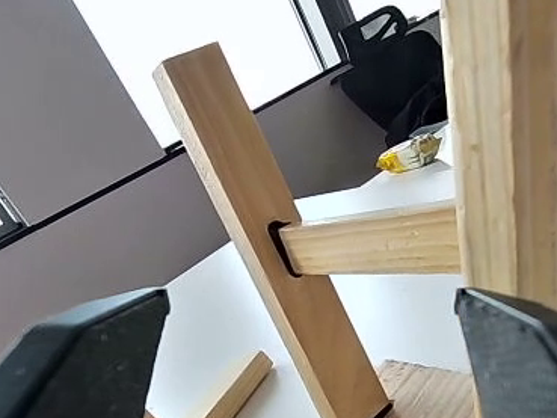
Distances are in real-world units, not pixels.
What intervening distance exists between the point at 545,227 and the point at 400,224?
5.2 cm

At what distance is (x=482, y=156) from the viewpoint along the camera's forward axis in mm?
117

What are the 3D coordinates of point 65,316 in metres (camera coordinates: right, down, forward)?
(-0.037, 0.019, 0.083)

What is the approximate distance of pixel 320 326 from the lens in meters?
0.22

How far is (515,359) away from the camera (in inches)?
2.84

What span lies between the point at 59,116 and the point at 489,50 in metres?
1.52

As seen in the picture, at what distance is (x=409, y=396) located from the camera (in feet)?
0.77

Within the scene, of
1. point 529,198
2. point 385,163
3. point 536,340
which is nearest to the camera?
point 536,340

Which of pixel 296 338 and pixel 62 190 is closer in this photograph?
pixel 296 338

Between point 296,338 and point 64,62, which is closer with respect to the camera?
point 296,338

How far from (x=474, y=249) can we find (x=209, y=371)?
1.259 feet

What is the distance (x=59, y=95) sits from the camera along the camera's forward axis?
1.46m

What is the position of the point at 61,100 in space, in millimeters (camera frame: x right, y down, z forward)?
(-620, -303, 1457)

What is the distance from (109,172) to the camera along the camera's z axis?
148.9cm

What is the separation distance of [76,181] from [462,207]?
4.828 ft

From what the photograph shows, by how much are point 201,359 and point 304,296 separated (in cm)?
30.8

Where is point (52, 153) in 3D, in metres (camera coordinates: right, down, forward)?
(-0.644, -0.151, 1.429)

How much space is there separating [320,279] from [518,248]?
122mm

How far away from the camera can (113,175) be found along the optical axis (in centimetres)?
149.2

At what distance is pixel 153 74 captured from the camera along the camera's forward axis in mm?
236

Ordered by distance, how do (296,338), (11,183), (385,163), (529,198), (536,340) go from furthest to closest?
(11,183) → (385,163) → (296,338) → (529,198) → (536,340)

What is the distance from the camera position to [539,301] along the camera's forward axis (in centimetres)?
12.3

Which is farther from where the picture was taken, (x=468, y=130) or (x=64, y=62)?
(x=64, y=62)
